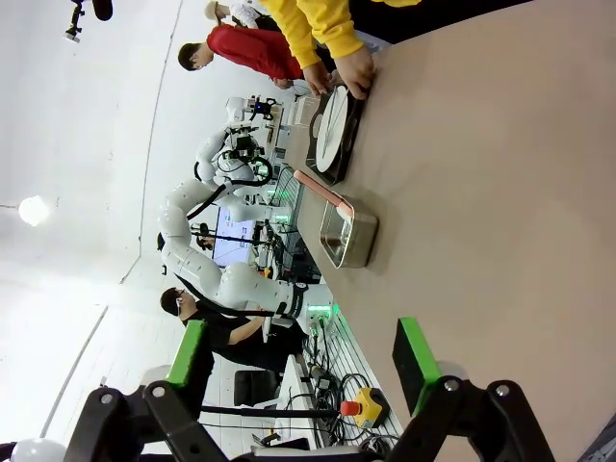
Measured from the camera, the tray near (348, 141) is 0.9 metres away.
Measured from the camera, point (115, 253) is 3.8 metres away.
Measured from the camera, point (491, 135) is 0.4 metres away.
